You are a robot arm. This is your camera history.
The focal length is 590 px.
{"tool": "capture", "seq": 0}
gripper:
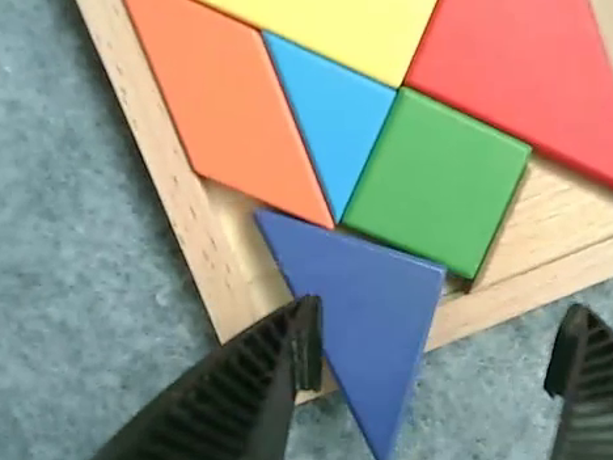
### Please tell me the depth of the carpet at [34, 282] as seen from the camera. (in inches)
5.8 inches.

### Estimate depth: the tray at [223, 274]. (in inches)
5.5 inches.

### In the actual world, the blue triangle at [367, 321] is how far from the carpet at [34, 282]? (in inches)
3.1 inches.

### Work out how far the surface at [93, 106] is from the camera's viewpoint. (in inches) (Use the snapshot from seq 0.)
5.6 inches.

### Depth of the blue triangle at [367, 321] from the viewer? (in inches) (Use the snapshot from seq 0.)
5.5 inches.

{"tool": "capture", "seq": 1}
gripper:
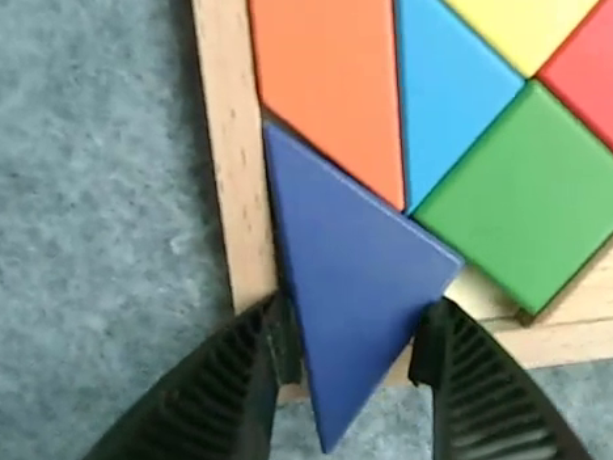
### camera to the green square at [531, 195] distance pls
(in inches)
4.4 inches.

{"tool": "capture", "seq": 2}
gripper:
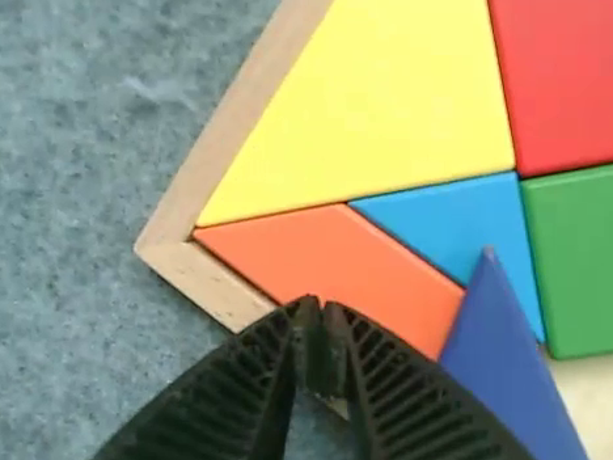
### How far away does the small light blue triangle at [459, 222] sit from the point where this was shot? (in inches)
4.5 inches.

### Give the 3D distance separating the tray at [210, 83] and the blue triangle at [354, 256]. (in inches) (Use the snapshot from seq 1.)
1.6 inches.

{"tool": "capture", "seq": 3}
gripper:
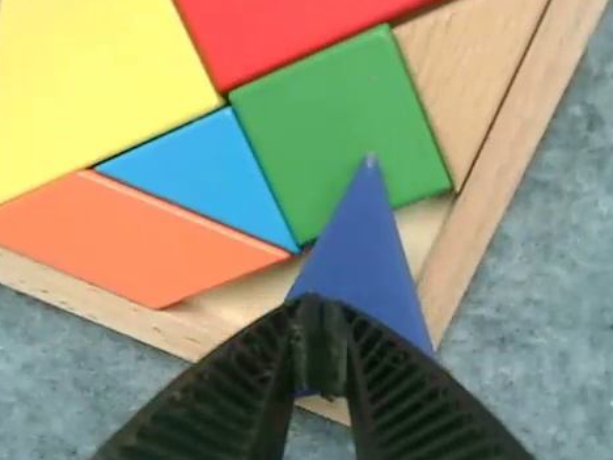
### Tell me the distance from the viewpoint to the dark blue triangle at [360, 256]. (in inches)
4.5 inches.

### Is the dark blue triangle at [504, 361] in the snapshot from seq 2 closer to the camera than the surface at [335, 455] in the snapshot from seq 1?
Yes.

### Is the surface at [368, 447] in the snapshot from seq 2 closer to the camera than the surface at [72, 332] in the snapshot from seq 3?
Yes.

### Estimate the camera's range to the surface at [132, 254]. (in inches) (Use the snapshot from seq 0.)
5.8 inches.

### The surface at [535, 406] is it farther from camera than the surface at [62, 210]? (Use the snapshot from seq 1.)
No.

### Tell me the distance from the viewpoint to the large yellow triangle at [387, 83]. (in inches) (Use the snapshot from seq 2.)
4.5 inches.

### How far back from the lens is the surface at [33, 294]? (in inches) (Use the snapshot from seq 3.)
5.6 inches.

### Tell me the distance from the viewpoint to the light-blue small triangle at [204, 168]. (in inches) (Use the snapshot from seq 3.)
4.9 inches.

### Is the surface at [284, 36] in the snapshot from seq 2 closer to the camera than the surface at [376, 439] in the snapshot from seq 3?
No.

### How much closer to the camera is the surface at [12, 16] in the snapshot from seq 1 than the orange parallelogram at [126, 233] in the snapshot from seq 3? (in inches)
0.8 inches.

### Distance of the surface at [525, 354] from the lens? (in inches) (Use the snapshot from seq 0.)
6.0 inches.

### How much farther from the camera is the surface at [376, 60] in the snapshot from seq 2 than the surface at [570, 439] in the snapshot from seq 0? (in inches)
1.3 inches.

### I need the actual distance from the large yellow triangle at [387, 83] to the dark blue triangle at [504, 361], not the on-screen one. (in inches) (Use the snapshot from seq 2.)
2.3 inches.

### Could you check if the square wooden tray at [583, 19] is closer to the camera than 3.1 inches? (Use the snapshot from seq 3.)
No.

